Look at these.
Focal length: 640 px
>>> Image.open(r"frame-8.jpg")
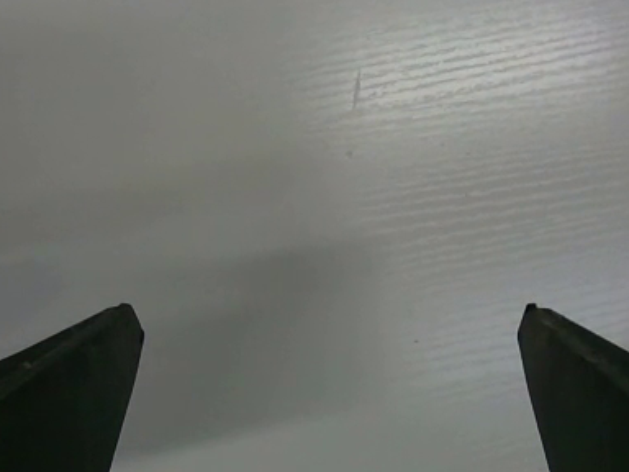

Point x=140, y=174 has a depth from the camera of 20.8 cm.
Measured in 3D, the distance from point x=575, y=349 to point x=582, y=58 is 14.2 cm.
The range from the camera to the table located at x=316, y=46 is 20.6 cm.
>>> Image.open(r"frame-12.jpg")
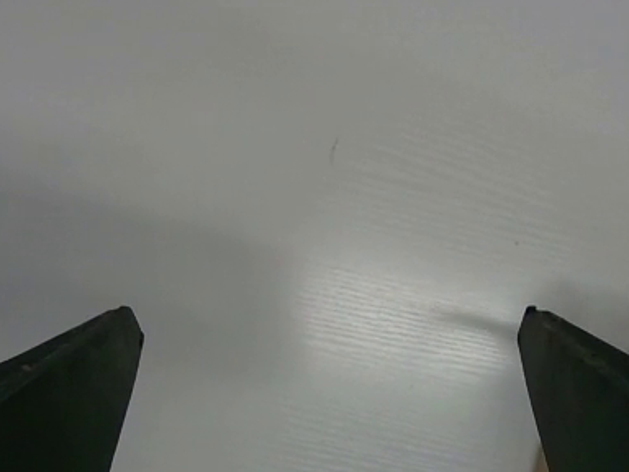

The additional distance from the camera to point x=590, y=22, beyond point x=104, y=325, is 25.5 cm.
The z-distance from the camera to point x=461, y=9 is 37.8 cm.
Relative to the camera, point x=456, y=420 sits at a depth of 36.8 cm.
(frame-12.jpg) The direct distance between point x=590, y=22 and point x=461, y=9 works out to 8.5 cm.
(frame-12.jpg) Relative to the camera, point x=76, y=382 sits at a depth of 11.9 cm.
